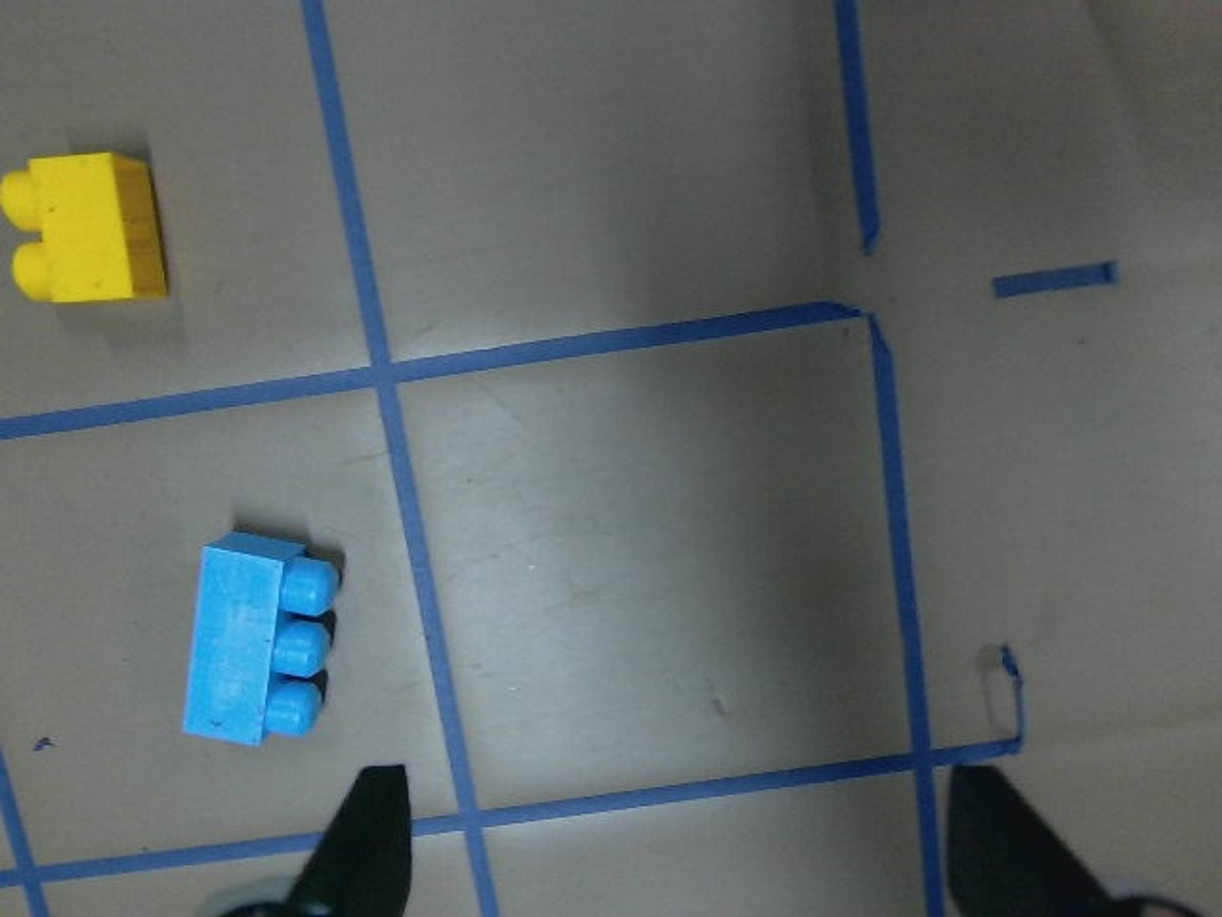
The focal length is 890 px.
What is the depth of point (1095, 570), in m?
0.45
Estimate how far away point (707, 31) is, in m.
0.40
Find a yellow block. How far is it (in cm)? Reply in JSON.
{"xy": [90, 209], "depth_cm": 38.4}
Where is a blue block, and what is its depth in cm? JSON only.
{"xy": [256, 650], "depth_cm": 42.0}
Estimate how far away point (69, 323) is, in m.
0.42
